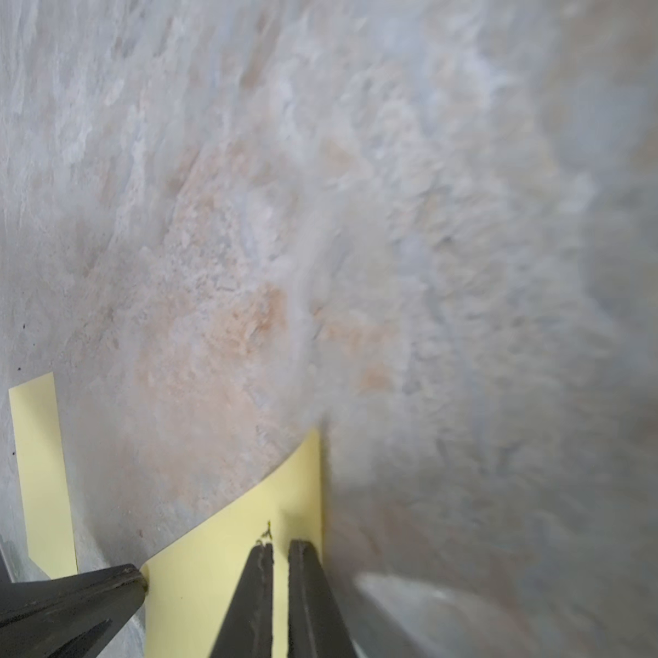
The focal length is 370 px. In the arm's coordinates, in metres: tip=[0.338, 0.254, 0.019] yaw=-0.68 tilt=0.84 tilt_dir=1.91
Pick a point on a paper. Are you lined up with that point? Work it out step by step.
Paper: pixel (221, 580)
Going straight down, the gripper lands at: (303, 546)
Offset right in the picture ≈ -0.038 m
Offset up in the picture ≈ -0.027 m
Picture right, in the arm's axes = (cos(yaw), sin(yaw)) = (cos(-0.68), sin(-0.68)) = (0.778, -0.629)
Picture up, in the arm's axes = (-sin(yaw), cos(yaw)) = (0.629, 0.778)
Move = offset right × picture right + offset up × picture up = -0.038 × (0.778, -0.629) + (-0.027) × (0.629, 0.778) = (-0.047, 0.003) m
New position = tip + move = (0.338, 0.254) + (-0.047, 0.003) = (0.291, 0.257) m
Distance to move = √((-0.047)² + 0.003²) = 0.047 m
Lined up (within 0.02 m)? 0.047 ≥ 0.02, so no
